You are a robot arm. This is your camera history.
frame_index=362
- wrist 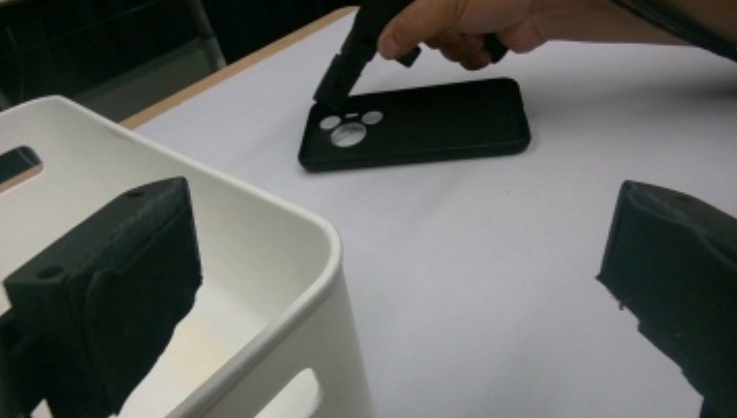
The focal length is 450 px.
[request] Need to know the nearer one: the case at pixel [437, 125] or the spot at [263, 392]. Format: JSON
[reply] {"result": "spot at [263, 392]"}
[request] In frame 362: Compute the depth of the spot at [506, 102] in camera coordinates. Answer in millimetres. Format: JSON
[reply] {"result_mm": 346}
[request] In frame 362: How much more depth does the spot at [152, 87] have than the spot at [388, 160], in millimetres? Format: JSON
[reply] {"result_mm": 1435}
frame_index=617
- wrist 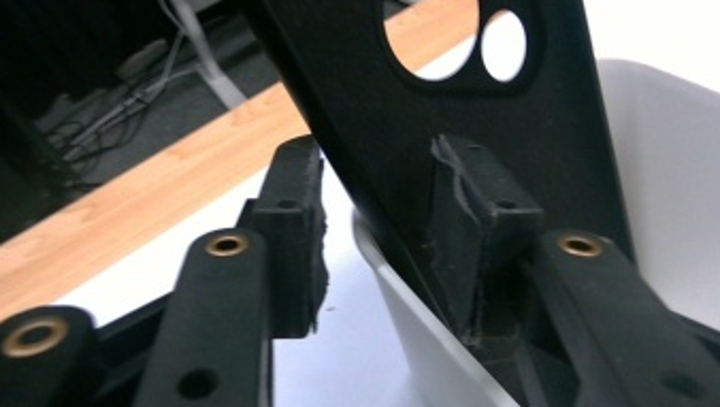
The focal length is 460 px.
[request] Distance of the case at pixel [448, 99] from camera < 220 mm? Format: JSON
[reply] {"result": true}
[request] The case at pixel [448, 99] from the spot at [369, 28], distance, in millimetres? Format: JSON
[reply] {"result_mm": 25}
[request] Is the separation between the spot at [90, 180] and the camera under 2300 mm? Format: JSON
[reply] {"result": true}
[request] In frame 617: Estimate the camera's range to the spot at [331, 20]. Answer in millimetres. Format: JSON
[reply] {"result_mm": 96}
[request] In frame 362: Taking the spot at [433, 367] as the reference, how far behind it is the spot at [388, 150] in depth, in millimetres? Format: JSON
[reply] {"result_mm": 133}
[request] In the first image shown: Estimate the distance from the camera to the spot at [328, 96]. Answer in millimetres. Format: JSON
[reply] {"result_mm": 361}
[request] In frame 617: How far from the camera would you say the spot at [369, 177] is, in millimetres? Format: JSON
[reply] {"result_mm": 101}
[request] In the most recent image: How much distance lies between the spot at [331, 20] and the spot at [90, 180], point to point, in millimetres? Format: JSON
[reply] {"result_mm": 1555}
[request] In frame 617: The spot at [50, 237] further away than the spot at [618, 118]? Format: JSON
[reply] {"result": true}
